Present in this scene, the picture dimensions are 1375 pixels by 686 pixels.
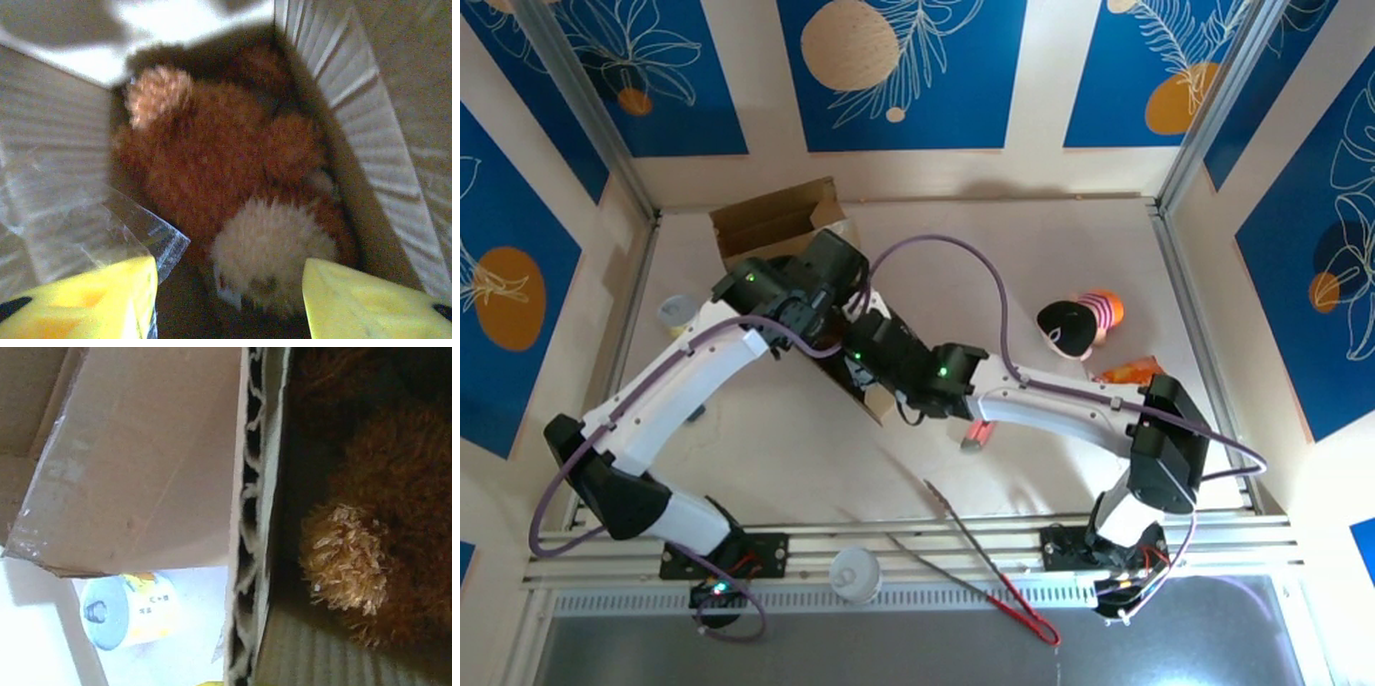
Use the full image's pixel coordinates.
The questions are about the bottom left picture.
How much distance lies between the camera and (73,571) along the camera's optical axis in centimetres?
22.8

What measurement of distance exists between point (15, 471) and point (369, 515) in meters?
0.220

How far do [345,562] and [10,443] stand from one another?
227 millimetres

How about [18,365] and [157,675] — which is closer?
[18,365]

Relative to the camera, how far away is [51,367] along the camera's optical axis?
0.901 ft

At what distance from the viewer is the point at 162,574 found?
1.542 ft

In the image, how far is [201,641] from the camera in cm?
44.0

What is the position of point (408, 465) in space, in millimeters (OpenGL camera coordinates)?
(72, 20, -181)

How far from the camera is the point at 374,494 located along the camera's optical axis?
0.185 meters

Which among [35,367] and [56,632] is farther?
[56,632]

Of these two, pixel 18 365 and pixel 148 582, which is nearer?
pixel 18 365

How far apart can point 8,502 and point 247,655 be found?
0.797ft

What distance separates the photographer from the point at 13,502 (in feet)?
0.870

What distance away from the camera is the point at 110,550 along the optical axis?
23.0 centimetres

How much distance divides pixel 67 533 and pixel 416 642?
0.156 metres

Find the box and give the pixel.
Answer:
(141, 453)

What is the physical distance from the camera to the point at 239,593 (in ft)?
0.192

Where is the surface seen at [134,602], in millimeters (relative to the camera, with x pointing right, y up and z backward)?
(-83, -78, -415)
